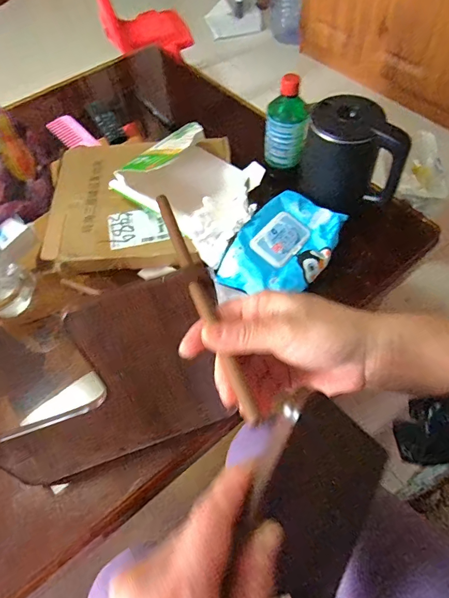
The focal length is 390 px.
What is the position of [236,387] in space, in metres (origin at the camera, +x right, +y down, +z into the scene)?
(0.008, 0.056, 0.246)

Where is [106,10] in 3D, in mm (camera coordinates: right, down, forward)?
(-390, -956, 1271)

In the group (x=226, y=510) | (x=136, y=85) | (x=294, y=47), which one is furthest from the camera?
(x=294, y=47)

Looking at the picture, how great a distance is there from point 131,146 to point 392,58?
132.7 cm

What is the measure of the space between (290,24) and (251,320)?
2.144 m

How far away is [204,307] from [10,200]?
0.528m

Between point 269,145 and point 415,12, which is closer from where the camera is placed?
point 269,145

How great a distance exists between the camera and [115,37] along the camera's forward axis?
1.333 metres

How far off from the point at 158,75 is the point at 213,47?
1.253m

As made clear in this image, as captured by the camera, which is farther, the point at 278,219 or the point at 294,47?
the point at 294,47

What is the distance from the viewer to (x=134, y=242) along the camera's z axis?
0.620m

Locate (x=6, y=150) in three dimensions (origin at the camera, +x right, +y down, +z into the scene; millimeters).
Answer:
(-362, -248, 644)

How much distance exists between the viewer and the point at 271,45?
6.469 feet

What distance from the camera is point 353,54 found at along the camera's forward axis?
5.436 feet

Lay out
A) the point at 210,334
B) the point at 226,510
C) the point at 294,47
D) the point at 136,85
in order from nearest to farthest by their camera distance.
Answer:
the point at 226,510, the point at 210,334, the point at 136,85, the point at 294,47

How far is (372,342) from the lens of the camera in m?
0.252

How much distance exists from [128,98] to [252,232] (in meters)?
0.672

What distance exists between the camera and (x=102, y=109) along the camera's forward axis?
101.3 centimetres

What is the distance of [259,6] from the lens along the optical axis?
79.54 inches

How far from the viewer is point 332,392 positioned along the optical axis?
273 millimetres

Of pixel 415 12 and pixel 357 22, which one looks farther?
pixel 357 22

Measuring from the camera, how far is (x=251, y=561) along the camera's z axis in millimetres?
184

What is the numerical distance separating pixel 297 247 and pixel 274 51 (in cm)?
185.9
